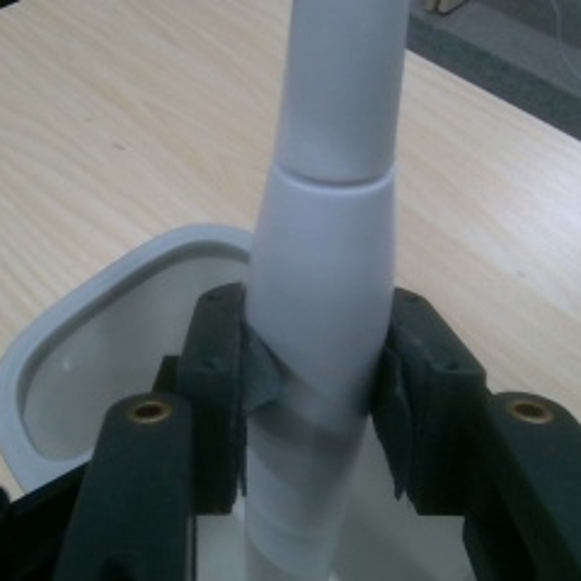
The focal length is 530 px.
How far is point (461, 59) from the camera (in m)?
1.288
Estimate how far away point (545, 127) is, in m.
0.323
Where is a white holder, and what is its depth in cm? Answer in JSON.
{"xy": [47, 364], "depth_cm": 12.2}
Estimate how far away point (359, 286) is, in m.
0.083
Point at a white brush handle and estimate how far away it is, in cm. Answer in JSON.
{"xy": [328, 243], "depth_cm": 7.9}
